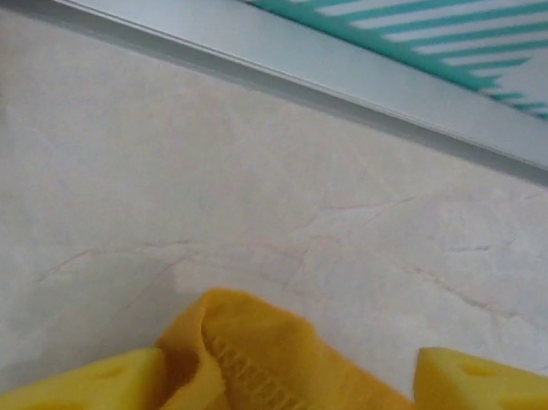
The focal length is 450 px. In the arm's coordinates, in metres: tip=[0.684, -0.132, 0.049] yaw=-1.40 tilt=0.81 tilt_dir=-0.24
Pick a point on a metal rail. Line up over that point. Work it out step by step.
Metal rail: at (326, 86)
Spot straight below the gripper: (289, 371)
Error right in the picture: about 0.023 m
Error up in the picture: about 0.082 m
Picture right, in the arm's axes = (cos(yaw), sin(yaw)) = (cos(-1.40), sin(-1.40)) = (0.170, -0.985)
Picture up, in the arm's axes = (-sin(yaw), cos(yaw)) = (0.985, 0.170)
Move = error right * picture right + error up * picture up = 0.023 * (0.170, -0.985) + 0.082 * (0.985, 0.170) = (0.085, -0.009) m
New position = tip + move = (0.684, -0.132) + (0.085, -0.009) = (0.769, -0.141) m
Length of the move = sqrt(0.085^2 + (-0.009)^2) = 0.085 m
Lined up to begin with (within 0.02 m)? 0.085 >= 0.02, so no
